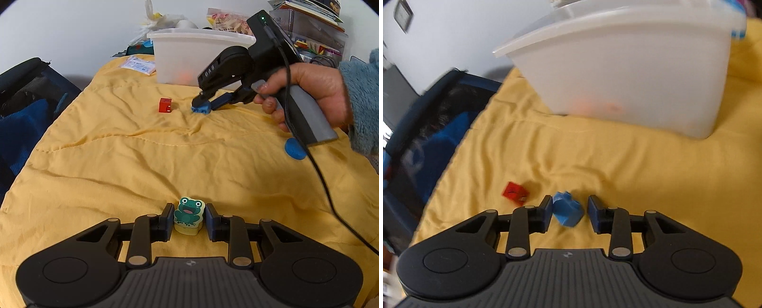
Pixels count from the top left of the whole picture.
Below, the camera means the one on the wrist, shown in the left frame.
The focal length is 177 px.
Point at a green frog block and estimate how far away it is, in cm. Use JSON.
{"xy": [189, 215], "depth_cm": 14.2}
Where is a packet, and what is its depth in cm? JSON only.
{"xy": [139, 65], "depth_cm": 46.7}
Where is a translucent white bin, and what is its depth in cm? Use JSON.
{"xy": [189, 59], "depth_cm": 34.7}
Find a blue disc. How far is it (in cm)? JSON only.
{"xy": [295, 149], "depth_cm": 22.8}
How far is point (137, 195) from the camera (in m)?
0.173
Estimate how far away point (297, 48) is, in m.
0.440
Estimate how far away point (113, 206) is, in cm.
16.1
